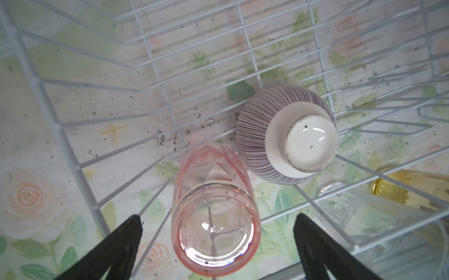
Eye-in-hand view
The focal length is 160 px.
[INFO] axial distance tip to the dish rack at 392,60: 17.8 centimeters.
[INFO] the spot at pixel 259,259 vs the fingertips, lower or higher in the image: Lower.
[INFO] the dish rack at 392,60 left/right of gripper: Right.
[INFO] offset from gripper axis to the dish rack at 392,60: Right by 24.8 centimeters, up by 7.5 centimeters.
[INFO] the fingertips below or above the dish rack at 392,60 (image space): Below.
